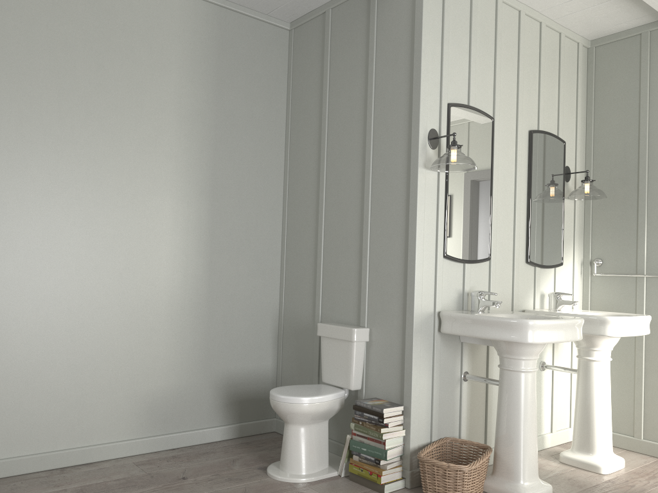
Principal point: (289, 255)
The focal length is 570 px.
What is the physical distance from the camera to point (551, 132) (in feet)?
12.2

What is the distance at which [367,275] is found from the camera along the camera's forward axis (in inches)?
125

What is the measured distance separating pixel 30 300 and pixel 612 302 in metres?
3.61

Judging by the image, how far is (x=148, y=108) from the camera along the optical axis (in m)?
3.29

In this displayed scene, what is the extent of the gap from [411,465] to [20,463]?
1.98 meters

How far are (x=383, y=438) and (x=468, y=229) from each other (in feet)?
4.03

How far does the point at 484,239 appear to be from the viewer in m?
3.24

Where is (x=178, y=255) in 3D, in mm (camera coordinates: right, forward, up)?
(-664, 3401, -2)

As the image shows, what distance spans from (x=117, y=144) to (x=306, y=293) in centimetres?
145

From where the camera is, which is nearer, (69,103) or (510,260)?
(69,103)

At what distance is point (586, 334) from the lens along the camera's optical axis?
3.16 metres

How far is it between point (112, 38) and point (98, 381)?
6.25 feet

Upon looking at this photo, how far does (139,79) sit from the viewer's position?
10.7 ft

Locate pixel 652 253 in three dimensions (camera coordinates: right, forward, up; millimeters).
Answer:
(2326, 3636, 14)

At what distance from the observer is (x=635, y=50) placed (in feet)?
12.4

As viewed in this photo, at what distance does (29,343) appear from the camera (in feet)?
9.52

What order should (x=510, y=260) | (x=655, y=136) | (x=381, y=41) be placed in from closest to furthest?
(x=381, y=41) → (x=510, y=260) → (x=655, y=136)

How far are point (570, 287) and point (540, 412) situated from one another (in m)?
0.88

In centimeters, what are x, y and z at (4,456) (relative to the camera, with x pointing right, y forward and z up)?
(-142, 283, -100)

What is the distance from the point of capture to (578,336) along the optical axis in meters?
2.82

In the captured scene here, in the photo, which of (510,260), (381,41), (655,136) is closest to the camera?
(381,41)

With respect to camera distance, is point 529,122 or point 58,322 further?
point 529,122

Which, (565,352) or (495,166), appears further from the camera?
(565,352)
